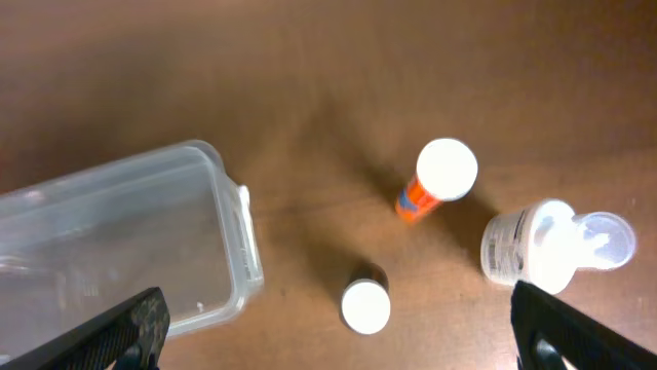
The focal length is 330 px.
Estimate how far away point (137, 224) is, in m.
0.35
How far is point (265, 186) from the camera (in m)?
0.35
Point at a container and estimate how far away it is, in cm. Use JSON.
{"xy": [441, 183], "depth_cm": 19.3}
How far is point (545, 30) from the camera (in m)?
0.36
